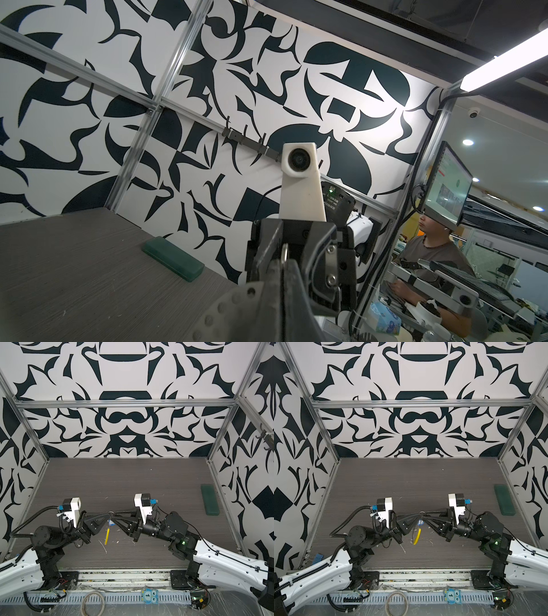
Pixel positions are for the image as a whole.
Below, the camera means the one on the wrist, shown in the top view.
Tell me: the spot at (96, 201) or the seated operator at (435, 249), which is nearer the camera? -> The spot at (96, 201).
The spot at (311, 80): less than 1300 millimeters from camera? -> Yes.
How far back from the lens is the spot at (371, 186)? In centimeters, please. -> 72.2 centimeters.
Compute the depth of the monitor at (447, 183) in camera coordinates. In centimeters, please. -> 61.0 centimeters.
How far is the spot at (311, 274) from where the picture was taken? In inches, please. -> 5.8 inches.
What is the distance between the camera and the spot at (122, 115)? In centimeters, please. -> 68.3 centimeters.
